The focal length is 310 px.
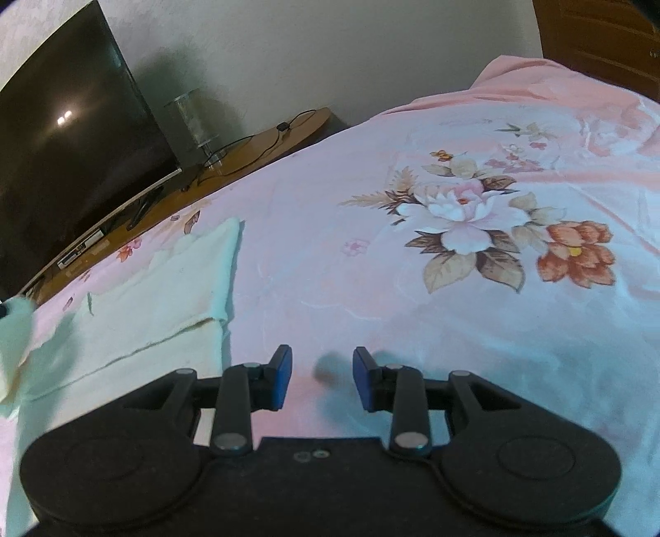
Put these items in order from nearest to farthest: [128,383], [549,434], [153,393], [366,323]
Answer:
[549,434], [153,393], [366,323], [128,383]

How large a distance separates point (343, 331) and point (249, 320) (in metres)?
0.08

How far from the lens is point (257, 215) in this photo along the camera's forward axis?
1.165 feet

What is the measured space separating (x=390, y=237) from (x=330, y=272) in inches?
2.30

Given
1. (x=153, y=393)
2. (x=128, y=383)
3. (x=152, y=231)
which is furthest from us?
(x=152, y=231)

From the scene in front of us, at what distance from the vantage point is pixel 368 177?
33.4 cm

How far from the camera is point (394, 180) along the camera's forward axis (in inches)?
12.24

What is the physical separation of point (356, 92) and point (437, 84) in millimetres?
353

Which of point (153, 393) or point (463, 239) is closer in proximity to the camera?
point (153, 393)

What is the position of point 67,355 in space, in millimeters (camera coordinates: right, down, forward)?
(-344, 93, 296)

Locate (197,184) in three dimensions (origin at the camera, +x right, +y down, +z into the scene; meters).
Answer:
(-0.379, -0.296, 0.821)

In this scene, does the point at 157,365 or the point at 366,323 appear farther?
the point at 157,365

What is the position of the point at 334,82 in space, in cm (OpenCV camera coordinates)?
(2.9, -73.4, 95.5)

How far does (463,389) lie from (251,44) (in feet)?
3.79

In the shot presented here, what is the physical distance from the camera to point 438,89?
40.26 inches

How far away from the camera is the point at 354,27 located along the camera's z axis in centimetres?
82.1

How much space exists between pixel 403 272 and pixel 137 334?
262 millimetres

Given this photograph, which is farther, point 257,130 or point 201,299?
point 257,130

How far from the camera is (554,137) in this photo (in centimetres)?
27.6

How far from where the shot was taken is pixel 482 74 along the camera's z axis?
0.47 meters

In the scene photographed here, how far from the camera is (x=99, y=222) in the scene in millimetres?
821

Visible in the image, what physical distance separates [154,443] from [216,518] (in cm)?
2.4

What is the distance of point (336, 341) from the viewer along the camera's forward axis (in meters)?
0.20
